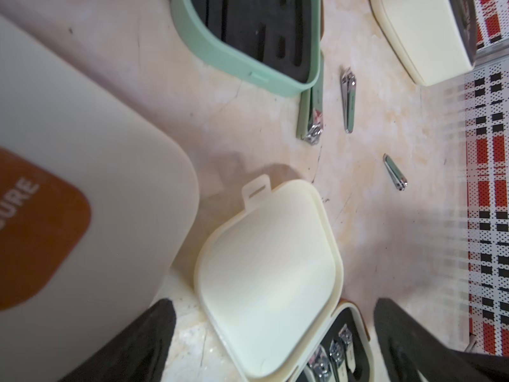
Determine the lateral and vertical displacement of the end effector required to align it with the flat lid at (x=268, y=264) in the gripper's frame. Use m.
left: 0.002 m, down: 0.024 m
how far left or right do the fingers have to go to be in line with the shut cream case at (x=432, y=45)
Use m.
right: 0.206 m
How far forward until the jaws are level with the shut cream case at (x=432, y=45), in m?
0.259 m
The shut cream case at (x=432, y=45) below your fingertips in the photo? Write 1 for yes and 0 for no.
0
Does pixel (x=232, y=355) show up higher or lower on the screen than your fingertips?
lower
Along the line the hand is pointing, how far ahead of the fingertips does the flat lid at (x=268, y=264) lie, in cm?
4.9 cm
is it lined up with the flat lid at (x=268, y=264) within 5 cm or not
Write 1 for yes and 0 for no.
1
